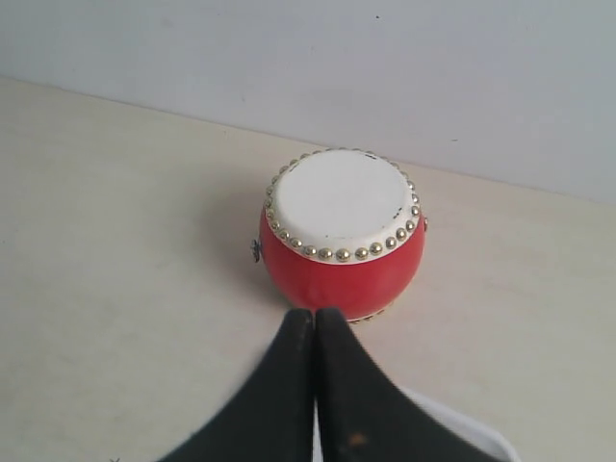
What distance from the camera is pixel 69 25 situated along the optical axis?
1.885 ft

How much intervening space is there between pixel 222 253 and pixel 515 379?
0.275 m

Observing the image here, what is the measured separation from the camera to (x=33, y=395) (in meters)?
0.378

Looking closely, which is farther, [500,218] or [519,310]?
[500,218]

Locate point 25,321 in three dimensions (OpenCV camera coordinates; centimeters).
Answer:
(-24.7, 9.6, 42.1)

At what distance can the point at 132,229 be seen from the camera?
0.487 meters

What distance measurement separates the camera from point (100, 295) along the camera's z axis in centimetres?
43.6

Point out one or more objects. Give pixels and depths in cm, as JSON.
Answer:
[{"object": "drum", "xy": [342, 234], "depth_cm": 34.0}]

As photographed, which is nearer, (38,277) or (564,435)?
(564,435)

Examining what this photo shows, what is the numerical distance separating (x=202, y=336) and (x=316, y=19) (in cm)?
30.7

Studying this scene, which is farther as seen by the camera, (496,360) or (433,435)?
(496,360)

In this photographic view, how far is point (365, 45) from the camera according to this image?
17.79 inches

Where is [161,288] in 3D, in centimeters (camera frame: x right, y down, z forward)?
(-13.4, 6.9, 43.9)

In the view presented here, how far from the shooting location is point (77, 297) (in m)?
0.436

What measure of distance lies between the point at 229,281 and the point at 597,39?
0.365m

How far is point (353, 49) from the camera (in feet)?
1.507

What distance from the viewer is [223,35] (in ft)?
1.649

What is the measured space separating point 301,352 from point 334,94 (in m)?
0.442
